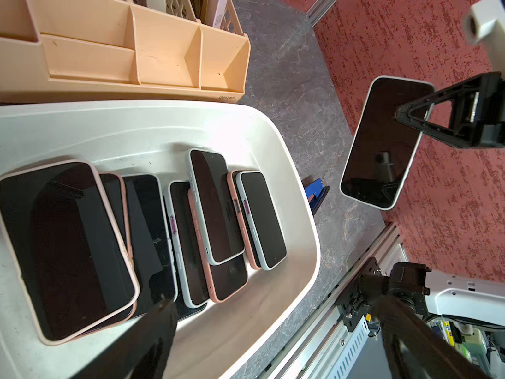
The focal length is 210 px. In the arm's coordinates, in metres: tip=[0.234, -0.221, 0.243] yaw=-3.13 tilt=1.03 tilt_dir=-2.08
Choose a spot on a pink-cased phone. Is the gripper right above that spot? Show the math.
Pink-cased phone: at (230, 175)
Where the gripper would land: (165, 288)
Gap right in the picture ≈ 0.067 m
Gap up in the picture ≈ 0.148 m
Picture right, in the arm's axes = (cos(yaw), sin(yaw)) = (cos(-3.13), sin(-3.13)) = (-1.000, -0.012)
Picture up, in the arm's axes = (-sin(yaw), cos(yaw)) = (0.012, -1.000)
Move = gap right × picture right + gap up × picture up = 0.067 × (-1.000, -0.012) + 0.148 × (0.012, -1.000) = (-0.065, -0.149) m
Goal = tip + move = (0.234, -0.221) + (-0.065, -0.149) = (0.169, -0.370) m
Distance to move = √((-0.065)² + (-0.149)²) = 0.163 m
Lined up (within 0.02 m)? 0.163 ≥ 0.02, so no
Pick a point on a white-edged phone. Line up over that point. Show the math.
White-edged phone: at (220, 228)
Where the gripper would land: (165, 288)
Gap right in the picture ≈ 0.055 m
Gap up in the picture ≈ 0.069 m
Picture right, in the arm's axes = (cos(yaw), sin(yaw)) = (cos(-3.13), sin(-3.13)) = (-1.000, -0.012)
Picture up, in the arm's axes = (-sin(yaw), cos(yaw)) = (0.012, -1.000)
Move = gap right × picture right + gap up × picture up = 0.055 × (-1.000, -0.012) + 0.069 × (0.012, -1.000) = (-0.054, -0.070) m
Goal = tip + move = (0.234, -0.221) + (-0.054, -0.070) = (0.180, -0.291) m
Distance to move = √((-0.054)² + (-0.070)²) = 0.088 m
Already lined up (within 0.02 m)? 0.088 ≥ 0.02, so no
